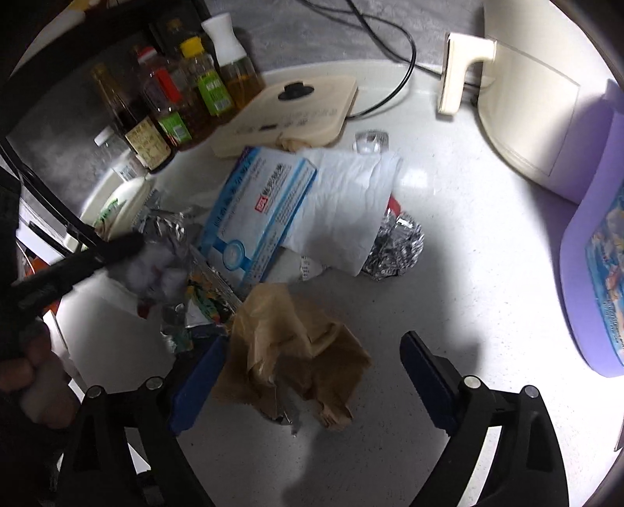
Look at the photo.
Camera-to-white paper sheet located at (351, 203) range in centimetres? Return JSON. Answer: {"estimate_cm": 13.2}
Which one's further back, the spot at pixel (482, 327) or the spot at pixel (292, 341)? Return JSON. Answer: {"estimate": "spot at pixel (482, 327)"}
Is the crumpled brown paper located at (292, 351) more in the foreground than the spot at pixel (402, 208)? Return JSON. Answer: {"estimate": true}
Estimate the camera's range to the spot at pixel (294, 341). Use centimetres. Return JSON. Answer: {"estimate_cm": 10.2}
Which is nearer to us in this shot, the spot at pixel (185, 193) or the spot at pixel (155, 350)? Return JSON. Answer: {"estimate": "spot at pixel (155, 350)"}
